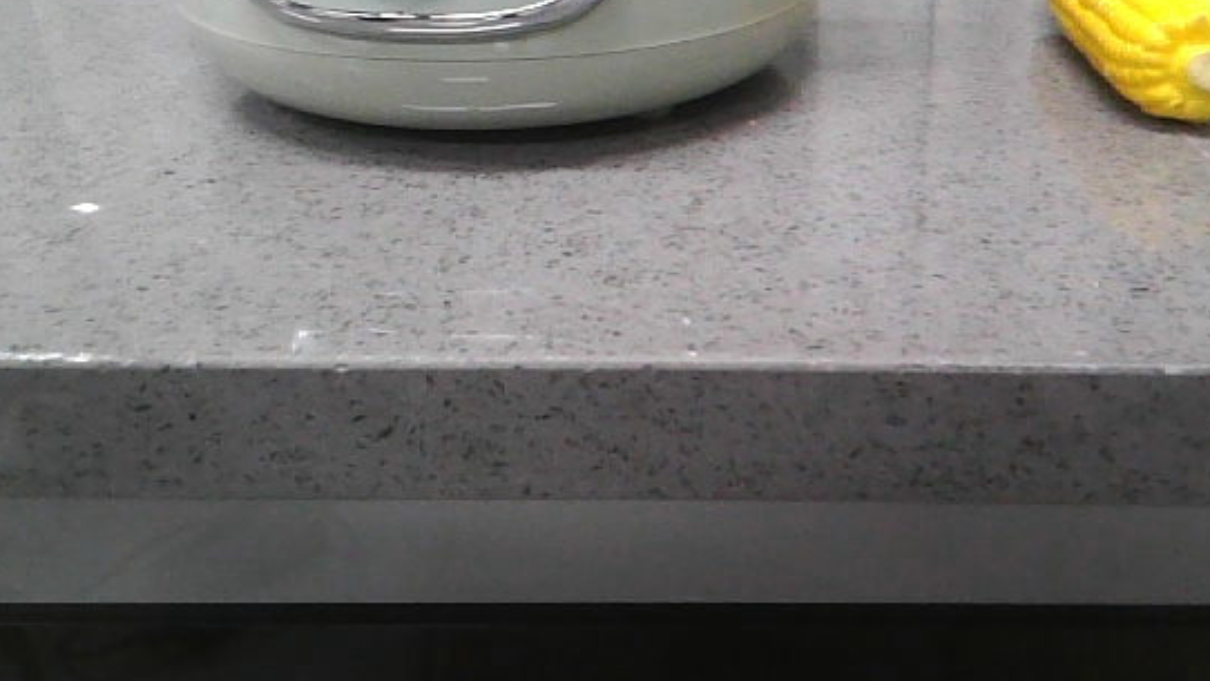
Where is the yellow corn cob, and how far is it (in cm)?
(1166, 36), 36.6 cm
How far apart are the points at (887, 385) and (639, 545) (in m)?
0.090
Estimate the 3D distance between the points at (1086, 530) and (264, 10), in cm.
28.6
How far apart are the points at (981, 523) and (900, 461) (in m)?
0.050
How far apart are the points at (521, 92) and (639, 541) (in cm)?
13.8
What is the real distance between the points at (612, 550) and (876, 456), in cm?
8.2
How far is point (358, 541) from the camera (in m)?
0.296
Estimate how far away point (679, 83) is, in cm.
36.1
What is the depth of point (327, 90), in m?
0.344
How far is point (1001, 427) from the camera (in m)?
0.257
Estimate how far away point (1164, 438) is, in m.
0.257
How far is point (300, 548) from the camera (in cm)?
29.7
